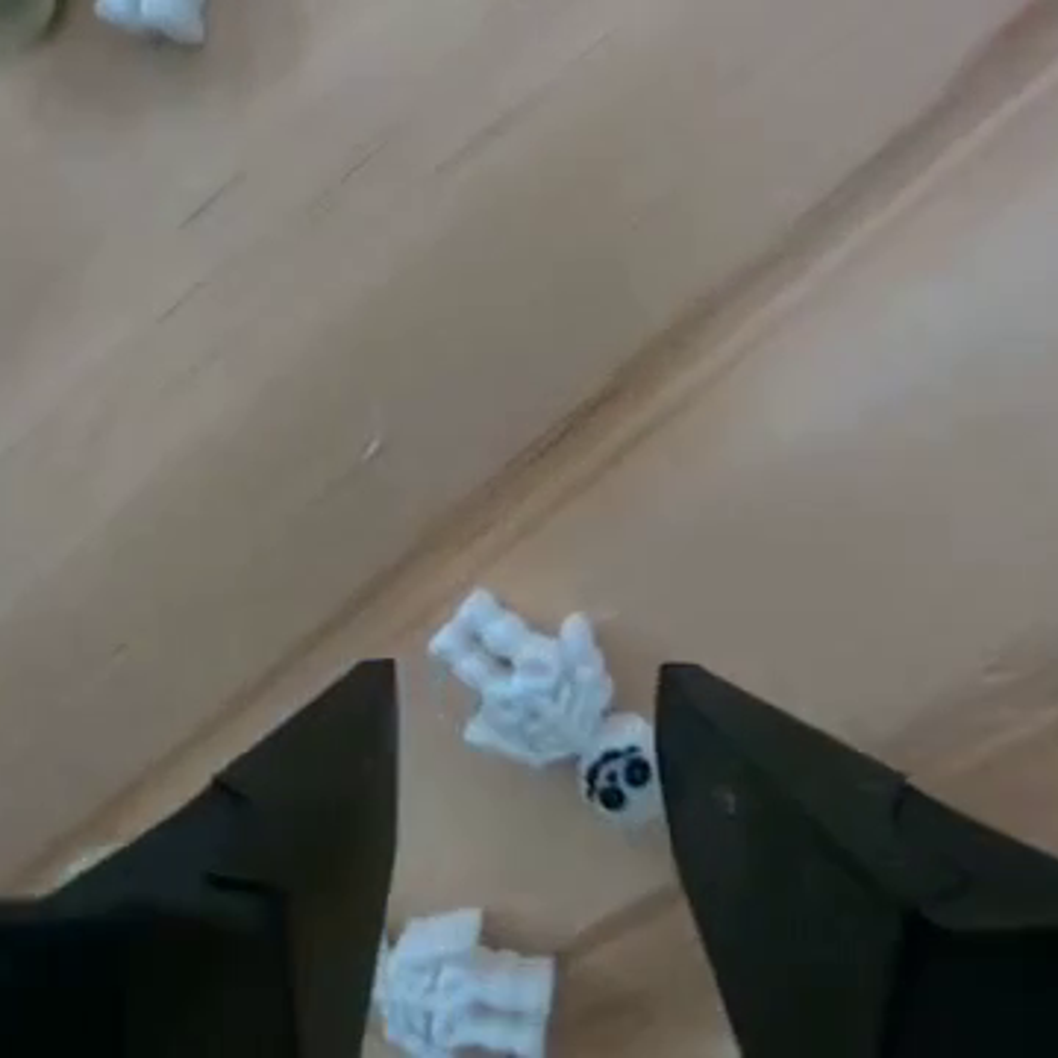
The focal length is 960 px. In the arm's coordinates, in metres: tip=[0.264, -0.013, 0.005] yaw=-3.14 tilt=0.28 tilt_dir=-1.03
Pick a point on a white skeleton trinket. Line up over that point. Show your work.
White skeleton trinket: at (530, 683)
Spot straight below the gripper: (539, 669)
Gap right in the image ≈ -0.002 m
Gap up in the image ≈ -0.002 m
Image right, in the arm's axes = (cos(yaw), sin(yaw)) = (cos(-3.14), sin(-3.14)) = (-1.000, -0.002)
Image up, in the arm's axes = (-sin(yaw), cos(yaw)) = (0.002, -1.000)
Move = gap right × image right + gap up × image up = -0.002 × (-1.000, -0.002) + (-0.002) × (0.002, -1.000) = (0.002, 0.002) m
Target = tip + move = (0.264, -0.013) + (0.002, 0.002) = (0.266, -0.011) m
Distance to move = √(0.002² + 0.002²) = 0.003 m
Already lined up (within 0.02 m)? 0.003 < 0.02, so yes
